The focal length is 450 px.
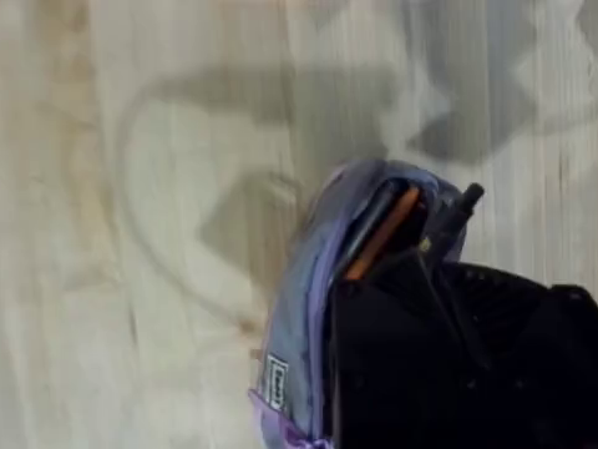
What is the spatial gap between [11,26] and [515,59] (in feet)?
1.190

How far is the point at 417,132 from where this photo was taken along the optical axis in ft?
1.106

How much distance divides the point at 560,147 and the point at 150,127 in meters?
0.308

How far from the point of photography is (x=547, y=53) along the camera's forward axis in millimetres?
331

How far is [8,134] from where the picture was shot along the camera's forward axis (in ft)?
1.112

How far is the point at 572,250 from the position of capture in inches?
13.61

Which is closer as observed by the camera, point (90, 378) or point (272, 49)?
point (272, 49)

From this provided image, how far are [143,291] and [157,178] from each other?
8.5cm

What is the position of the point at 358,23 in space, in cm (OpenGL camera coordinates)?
(4.3, 14.6, -33.0)

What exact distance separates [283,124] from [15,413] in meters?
0.302

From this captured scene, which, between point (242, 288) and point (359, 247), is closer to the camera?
point (359, 247)

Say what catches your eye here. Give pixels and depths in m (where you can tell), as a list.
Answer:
- bag (303, 326)
- pen (381, 233): 0.303 m

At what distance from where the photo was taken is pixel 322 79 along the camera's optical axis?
0.334m

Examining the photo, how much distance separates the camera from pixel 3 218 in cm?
34.5

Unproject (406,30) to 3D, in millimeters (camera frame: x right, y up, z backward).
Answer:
(79, 142, -330)

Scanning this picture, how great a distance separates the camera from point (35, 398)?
0.359m

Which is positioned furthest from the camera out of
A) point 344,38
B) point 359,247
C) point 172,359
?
point 172,359

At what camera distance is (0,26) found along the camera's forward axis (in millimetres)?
332
